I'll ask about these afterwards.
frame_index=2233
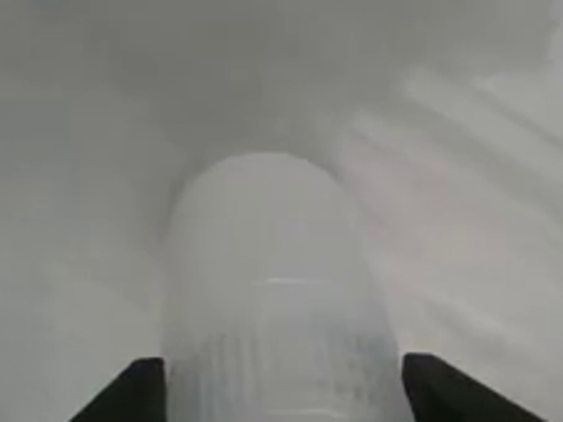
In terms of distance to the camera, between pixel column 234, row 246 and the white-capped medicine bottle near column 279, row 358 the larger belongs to pixel column 234, row 246.
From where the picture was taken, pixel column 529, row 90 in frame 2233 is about 13.9 cm away.
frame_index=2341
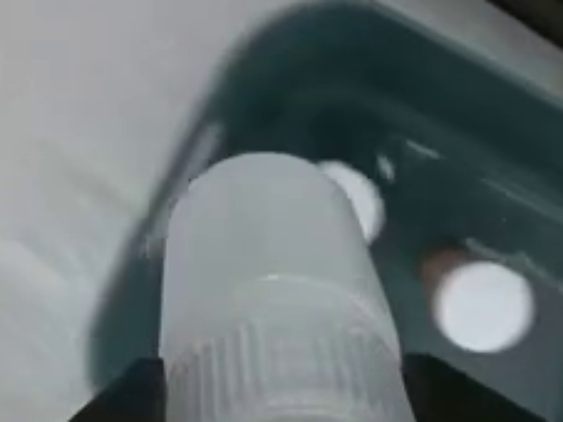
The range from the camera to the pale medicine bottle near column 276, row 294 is 10.3 cm.
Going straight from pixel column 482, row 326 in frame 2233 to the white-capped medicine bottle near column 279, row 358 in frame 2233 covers 8.0 cm.
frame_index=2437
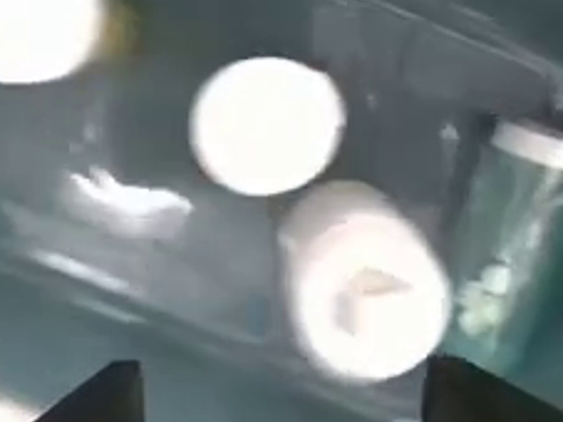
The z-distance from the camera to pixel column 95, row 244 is 22.9 cm.
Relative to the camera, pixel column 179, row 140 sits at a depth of 22.5 cm.
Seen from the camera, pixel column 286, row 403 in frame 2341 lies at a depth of 8.7 cm.
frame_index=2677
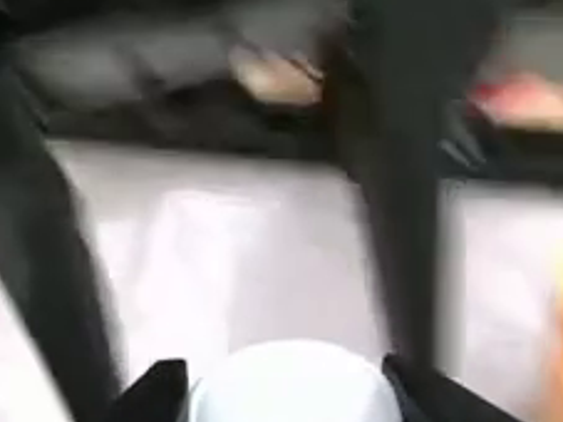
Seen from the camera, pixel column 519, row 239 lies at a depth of 50.8 cm.
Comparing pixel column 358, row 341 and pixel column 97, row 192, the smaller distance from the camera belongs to pixel column 358, row 341.
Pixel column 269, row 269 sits 45.8 cm from the camera.
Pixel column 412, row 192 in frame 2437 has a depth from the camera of 22.5 cm.
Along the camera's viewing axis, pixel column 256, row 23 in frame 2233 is 13.3 cm out.
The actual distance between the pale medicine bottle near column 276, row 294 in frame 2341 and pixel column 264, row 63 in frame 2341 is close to 14.3 cm.
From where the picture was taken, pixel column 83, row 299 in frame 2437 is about 23.1 cm away.
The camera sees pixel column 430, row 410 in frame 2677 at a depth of 9.2 cm.
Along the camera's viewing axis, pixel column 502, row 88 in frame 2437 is 22.0 cm out.
